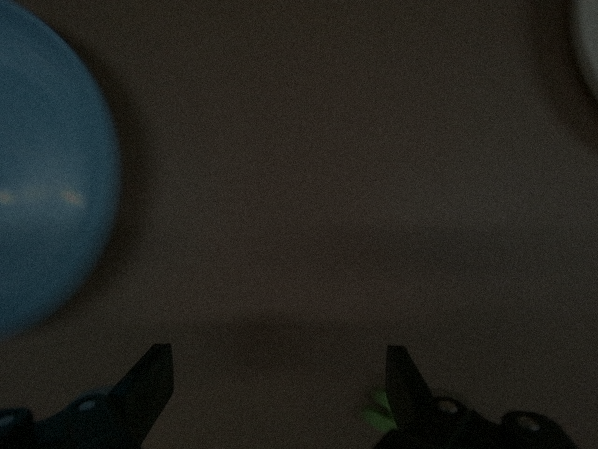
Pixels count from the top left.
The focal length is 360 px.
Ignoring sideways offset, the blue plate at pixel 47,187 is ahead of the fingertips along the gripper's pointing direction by 59 millimetres.
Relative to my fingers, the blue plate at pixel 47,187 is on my left.
